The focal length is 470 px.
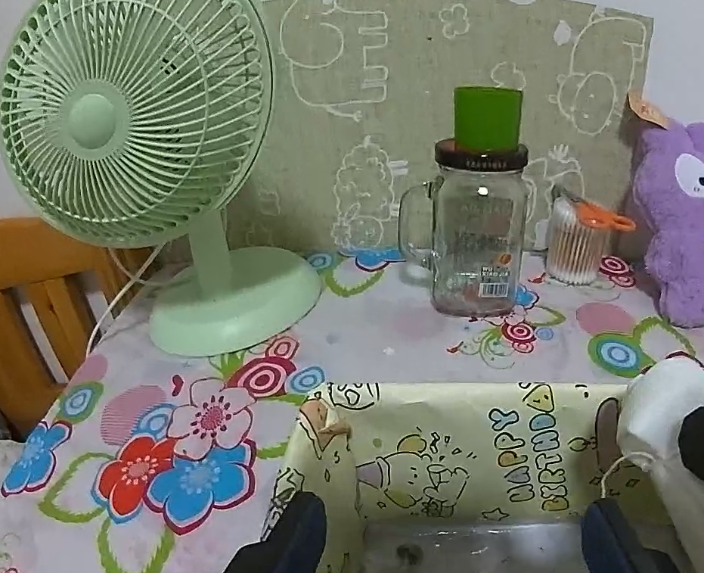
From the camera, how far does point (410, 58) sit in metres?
0.42

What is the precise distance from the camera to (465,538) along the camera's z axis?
192 mm

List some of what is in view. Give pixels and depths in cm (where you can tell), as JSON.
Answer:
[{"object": "green desk fan", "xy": [136, 107], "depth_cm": 24.2}, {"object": "cotton swab pot", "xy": [575, 244], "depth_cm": 40.1}, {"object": "floral table", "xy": [159, 456], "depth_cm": 28.4}, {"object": "glass jar mug", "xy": [480, 228]}, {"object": "printed storage box", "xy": [446, 448], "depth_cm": 17.4}]

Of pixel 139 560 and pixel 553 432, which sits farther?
pixel 139 560

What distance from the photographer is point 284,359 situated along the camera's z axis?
1.180 ft

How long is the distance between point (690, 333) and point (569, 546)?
269 millimetres

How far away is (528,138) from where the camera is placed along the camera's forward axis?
441 millimetres

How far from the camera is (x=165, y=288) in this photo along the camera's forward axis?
45.3 centimetres

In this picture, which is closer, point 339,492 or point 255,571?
point 255,571

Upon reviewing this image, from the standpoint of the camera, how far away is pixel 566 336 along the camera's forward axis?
34.7 centimetres

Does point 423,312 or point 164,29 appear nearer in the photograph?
point 164,29

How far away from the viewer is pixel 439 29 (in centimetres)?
40.2

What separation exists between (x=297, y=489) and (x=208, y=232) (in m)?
0.30

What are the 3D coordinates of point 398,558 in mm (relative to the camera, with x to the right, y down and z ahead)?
(18, 125, 190)

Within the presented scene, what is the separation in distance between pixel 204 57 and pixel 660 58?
0.43m

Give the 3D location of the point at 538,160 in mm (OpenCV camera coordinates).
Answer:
(187, -138, 449)

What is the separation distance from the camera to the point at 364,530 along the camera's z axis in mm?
203

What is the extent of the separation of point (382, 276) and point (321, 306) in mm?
73
